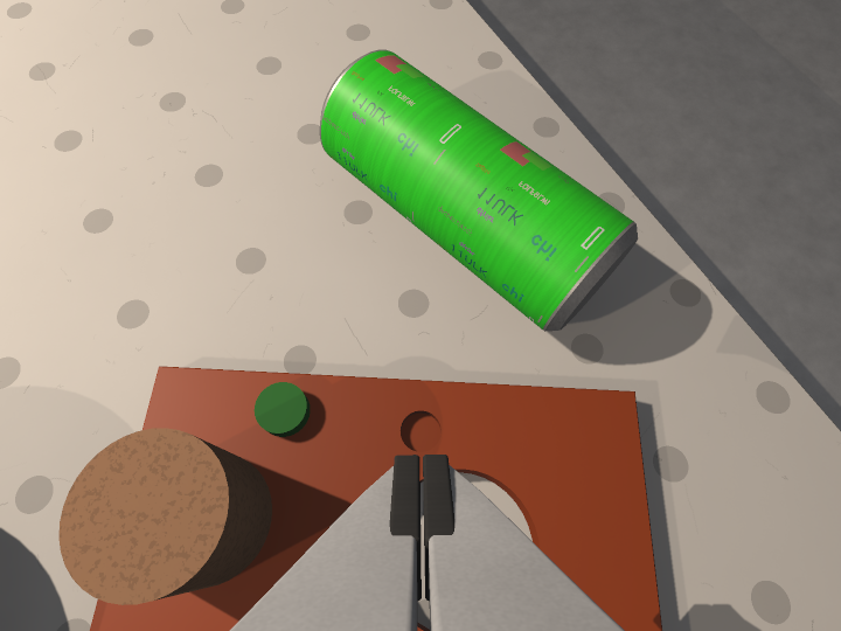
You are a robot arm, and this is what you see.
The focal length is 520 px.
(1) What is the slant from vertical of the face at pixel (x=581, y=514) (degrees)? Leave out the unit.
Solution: 90
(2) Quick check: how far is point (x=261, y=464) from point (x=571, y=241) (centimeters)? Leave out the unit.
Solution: 13.6
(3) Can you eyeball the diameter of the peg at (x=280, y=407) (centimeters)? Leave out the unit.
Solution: 1.9
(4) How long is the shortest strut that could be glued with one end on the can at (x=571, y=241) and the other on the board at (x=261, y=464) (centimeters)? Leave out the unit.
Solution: 2.2
